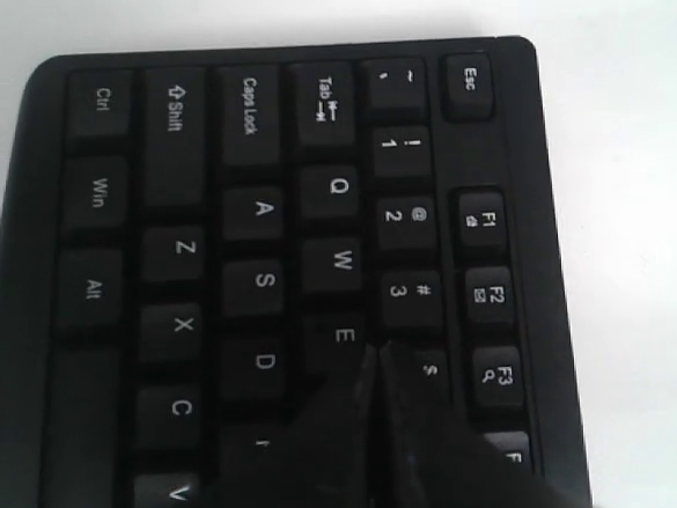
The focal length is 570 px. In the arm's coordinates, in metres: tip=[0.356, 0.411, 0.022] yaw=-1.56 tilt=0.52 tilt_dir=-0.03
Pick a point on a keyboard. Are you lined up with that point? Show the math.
Keyboard: pixel (256, 208)
Spot straight below the gripper: (373, 408)
Gap right in the picture ≈ -0.029 m
Gap up in the picture ≈ 0.047 m
Picture right, in the arm's axes = (cos(yaw), sin(yaw)) = (cos(-1.56), sin(-1.56)) = (0.011, -1.000)
Picture up, in the arm's axes = (-sin(yaw), cos(yaw)) = (1.000, 0.011)
Move = gap right · picture right + gap up · picture up = -0.029 · (0.011, -1.000) + 0.047 · (1.000, 0.011) = (0.047, 0.030) m
Target = tip + move = (0.356, 0.411) + (0.047, 0.030) = (0.403, 0.441) m
Distance to move = √(0.047² + 0.030²) = 0.056 m
Lined up (within 0.02 m)? 0.056 ≥ 0.02, so no
